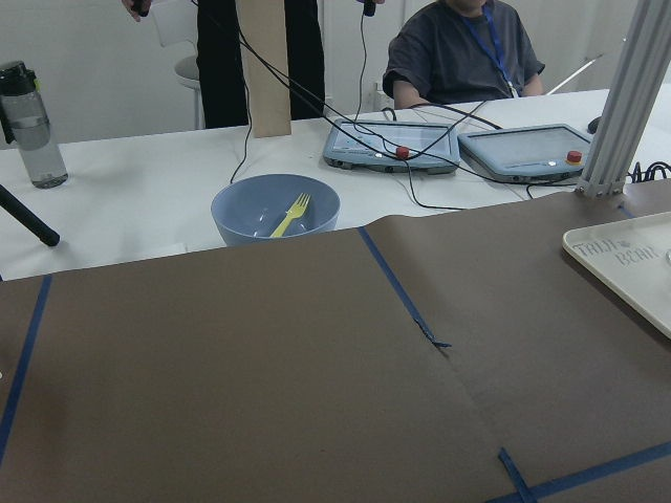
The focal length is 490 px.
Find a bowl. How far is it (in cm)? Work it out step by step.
Pixel: (250, 209)
Opposite edges: (212, 216), (338, 196)
Size in the image = √((338 − 212)² + (216 − 196)²) = 128 px
Real size ≈ 19.4 cm
Distance = focal length × real size ÷ size in the image = 490 × 19.4 ÷ 128 = 74.3 cm
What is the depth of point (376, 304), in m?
0.554
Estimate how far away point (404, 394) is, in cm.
45.4
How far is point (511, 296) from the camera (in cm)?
56.9
